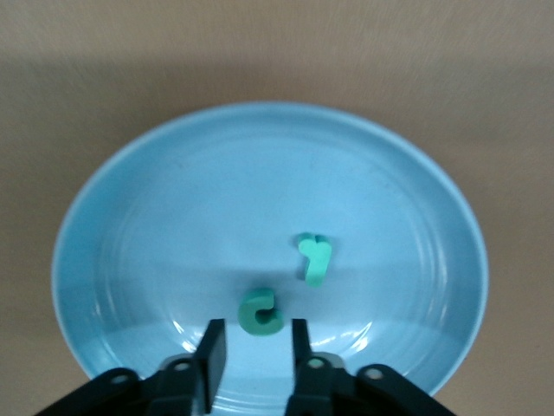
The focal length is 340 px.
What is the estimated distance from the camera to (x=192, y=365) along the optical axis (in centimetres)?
11.7

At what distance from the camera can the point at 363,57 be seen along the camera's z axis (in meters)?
0.13

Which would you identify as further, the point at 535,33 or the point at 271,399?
the point at 271,399

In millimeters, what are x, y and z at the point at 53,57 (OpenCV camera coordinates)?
(-89, -61, 131)

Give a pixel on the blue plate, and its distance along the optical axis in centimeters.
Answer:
(156, 217), 15.3 centimeters

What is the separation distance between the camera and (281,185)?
0.493 feet

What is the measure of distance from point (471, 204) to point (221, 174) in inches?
4.75

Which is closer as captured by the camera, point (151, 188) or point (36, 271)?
point (151, 188)

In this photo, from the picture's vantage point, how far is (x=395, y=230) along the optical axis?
16.0 centimetres

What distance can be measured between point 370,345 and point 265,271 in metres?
0.08

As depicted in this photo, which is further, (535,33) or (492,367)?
(492,367)

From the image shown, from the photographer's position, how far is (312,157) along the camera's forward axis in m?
0.14

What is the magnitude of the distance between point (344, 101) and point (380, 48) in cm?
2.4

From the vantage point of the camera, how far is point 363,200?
0.504 feet

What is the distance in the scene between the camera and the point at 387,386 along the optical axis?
0.10 metres

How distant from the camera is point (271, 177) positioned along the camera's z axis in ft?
0.49

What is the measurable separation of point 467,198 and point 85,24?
0.18 metres

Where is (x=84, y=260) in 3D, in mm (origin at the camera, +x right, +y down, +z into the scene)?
(-86, 21, 147)
